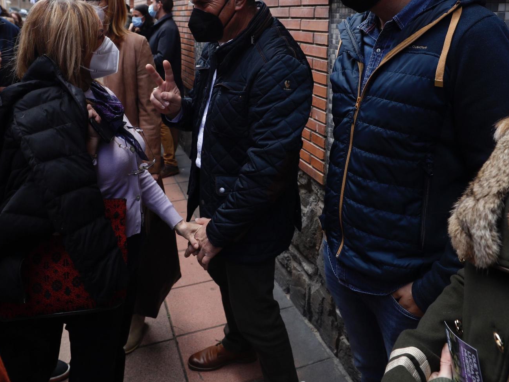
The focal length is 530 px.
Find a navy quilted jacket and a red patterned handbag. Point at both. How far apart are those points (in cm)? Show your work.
Navy quilted jacket: pixel (412, 142), depth ≈ 103.0 cm
Red patterned handbag: pixel (61, 276), depth ≈ 112.5 cm
Difference across the image ≈ 77.0 cm
Depth difference = 112.5 − 103.0 = 9.5 cm
Total distance = √(difference across the image² + depth difference²) = √(77.0² + 9.5²) = 77.6 cm
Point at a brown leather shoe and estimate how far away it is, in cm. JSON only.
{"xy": [218, 358], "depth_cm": 168.5}
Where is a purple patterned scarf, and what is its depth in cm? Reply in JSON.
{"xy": [113, 115], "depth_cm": 120.6}
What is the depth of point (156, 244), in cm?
172.2
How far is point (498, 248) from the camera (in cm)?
70.2
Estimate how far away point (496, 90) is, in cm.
94.5
